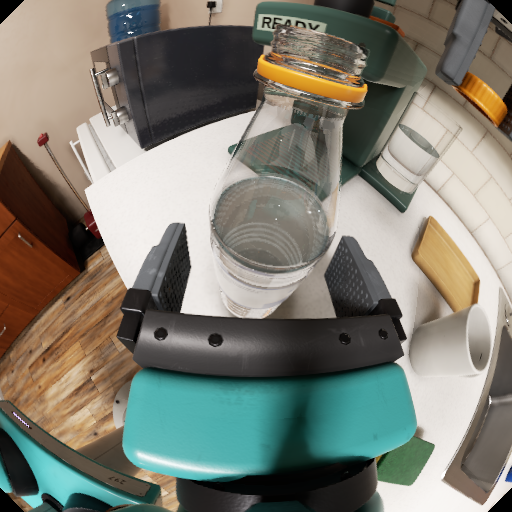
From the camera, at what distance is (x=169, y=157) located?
30.4 cm

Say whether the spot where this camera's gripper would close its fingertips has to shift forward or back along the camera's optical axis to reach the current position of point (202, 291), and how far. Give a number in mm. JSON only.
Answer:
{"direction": "forward", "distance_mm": 81}

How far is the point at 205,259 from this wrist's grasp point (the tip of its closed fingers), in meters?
0.116

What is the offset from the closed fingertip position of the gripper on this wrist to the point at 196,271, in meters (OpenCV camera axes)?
(-0.070, 0.020, 0.090)

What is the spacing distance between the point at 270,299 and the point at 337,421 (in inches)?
3.35

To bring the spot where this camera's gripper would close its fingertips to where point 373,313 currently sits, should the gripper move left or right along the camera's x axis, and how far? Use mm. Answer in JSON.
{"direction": "right", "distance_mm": 53}

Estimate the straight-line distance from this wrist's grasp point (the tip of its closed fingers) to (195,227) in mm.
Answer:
144

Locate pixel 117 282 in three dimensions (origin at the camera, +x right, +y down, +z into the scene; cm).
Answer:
(-85.1, 16.3, 107.6)

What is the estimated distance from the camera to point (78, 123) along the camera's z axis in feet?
2.473

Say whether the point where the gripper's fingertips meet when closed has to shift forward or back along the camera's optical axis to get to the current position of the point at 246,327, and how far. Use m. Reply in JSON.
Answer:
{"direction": "back", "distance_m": 0.067}

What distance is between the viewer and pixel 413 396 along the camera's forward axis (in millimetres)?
171

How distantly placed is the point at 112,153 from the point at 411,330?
2.285ft

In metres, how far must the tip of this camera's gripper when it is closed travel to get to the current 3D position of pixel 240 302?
0.039

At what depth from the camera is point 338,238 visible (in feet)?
0.865

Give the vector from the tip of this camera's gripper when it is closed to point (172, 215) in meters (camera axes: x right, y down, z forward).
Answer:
(-0.113, -0.050, 0.120)

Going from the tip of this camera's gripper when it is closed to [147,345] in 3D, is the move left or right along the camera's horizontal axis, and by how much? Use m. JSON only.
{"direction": "left", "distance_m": 0.038}

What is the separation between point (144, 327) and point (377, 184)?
390 millimetres

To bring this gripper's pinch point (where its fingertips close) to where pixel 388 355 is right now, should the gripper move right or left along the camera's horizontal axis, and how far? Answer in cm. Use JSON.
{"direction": "right", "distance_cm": 4.3}

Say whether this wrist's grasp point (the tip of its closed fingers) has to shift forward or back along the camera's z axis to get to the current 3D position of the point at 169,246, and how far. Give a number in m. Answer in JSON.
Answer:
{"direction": "back", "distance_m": 0.033}

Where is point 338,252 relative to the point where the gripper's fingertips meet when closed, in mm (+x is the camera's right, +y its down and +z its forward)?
(48, 0, -5)
